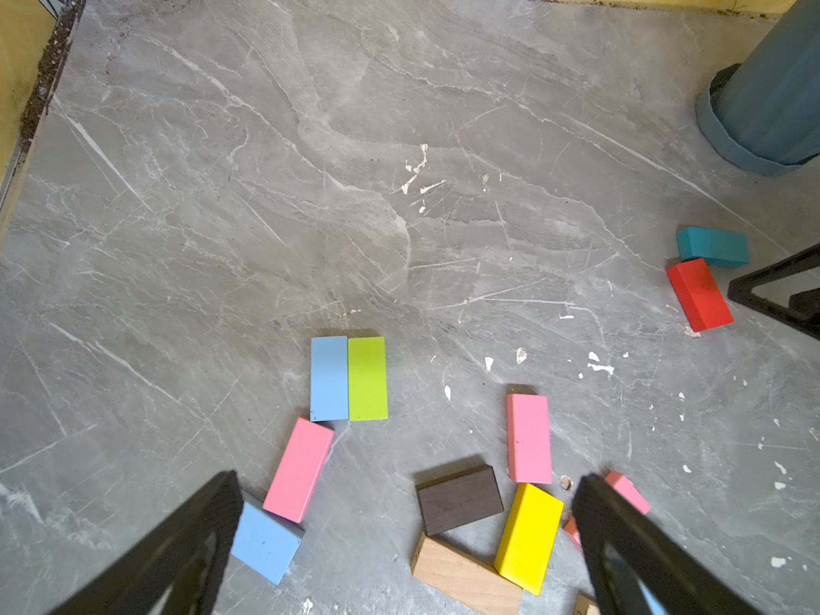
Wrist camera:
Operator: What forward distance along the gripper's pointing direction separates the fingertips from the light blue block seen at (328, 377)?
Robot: 5.9 inches.
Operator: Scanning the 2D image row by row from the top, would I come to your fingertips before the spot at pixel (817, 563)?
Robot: Yes.
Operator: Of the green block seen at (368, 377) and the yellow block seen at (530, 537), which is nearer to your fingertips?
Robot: The green block.
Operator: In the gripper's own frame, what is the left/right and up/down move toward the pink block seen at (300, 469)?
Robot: Left by 2.9 inches and down by 5.0 inches.
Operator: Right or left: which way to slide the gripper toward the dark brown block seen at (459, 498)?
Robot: Right.
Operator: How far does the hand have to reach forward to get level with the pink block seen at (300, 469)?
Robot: 4.2 inches.
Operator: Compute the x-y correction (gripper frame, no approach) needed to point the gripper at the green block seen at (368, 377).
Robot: Left by 1.0 inches and down by 3.4 inches.
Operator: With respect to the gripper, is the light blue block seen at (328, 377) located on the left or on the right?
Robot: Left.
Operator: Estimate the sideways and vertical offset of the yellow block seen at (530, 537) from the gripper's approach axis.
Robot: Right by 3.7 inches and down by 6.6 inches.
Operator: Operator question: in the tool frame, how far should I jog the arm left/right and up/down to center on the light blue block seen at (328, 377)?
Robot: Left by 2.2 inches and down by 3.4 inches.
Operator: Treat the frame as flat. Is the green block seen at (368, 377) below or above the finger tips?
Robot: Above.
